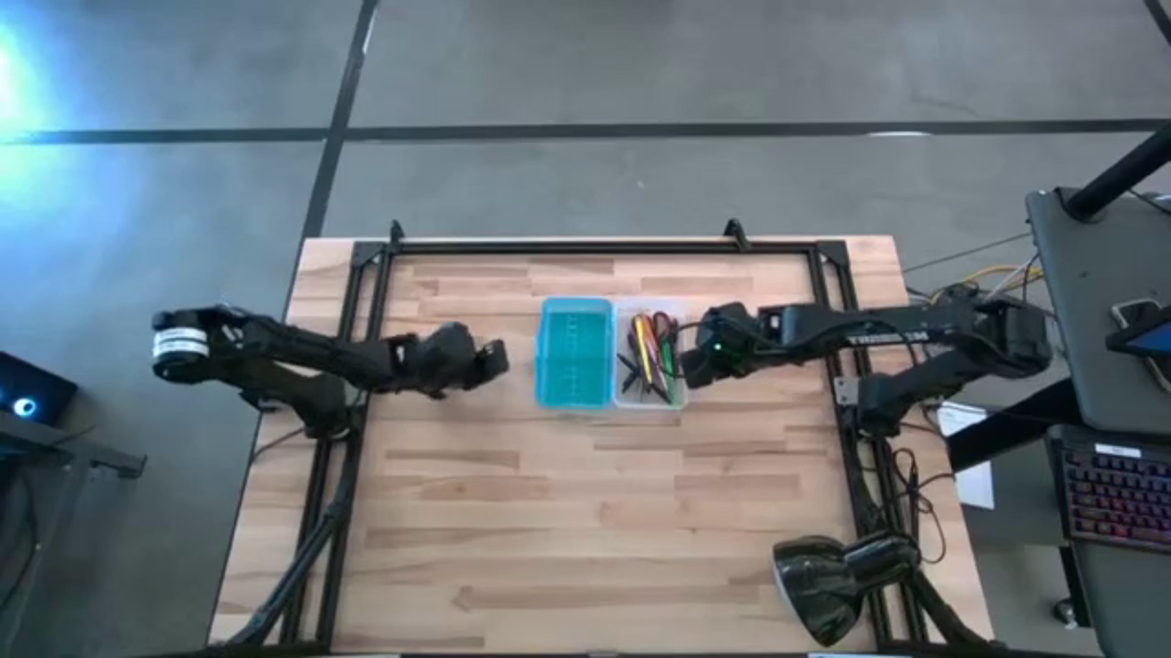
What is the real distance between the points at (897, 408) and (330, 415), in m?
0.87
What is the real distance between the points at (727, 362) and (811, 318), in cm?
18.5
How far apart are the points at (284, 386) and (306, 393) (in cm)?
4.6
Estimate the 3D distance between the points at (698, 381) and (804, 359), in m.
0.18
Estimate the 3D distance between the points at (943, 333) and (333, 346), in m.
0.77
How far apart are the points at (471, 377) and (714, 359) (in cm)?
40.1
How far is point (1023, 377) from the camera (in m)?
0.69
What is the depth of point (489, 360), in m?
0.95
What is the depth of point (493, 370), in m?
0.94
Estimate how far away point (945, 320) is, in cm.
68.3
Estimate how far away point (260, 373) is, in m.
0.80
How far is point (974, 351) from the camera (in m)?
0.69
